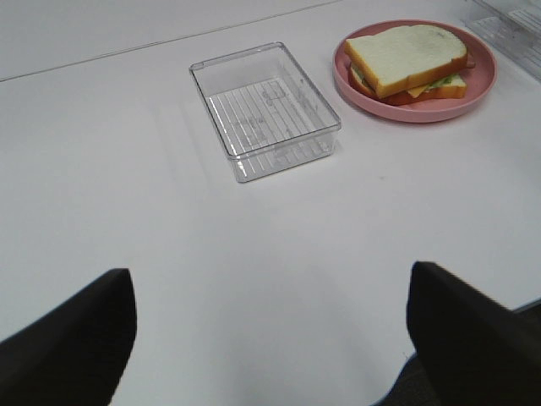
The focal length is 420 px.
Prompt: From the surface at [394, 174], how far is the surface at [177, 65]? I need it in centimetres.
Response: 37.0 cm

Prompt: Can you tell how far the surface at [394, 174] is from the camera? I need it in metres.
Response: 0.472 m

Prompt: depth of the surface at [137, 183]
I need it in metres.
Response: 0.487 m

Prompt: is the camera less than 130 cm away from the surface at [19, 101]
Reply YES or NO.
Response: YES

